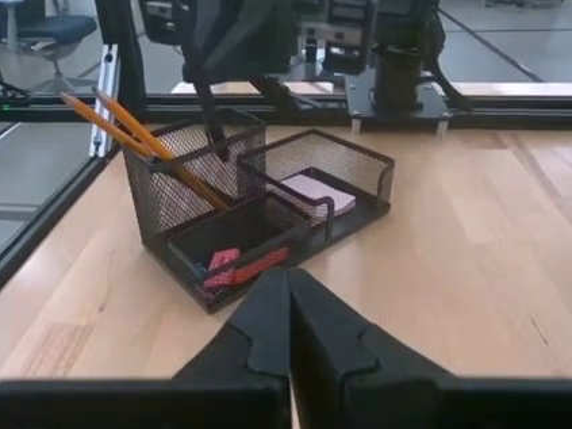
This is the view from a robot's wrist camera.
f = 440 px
1. Which object, the spot at x=162, y=295 or the spot at x=19, y=160, has more distance to the camera?
That's the spot at x=19, y=160.
2. What's the depth of the spot at x=194, y=348 in this frame?
Looks like 11 in.
3. Where along the depth axis is the spot at x=72, y=12, counting from the camera?
Depth: 128 in.
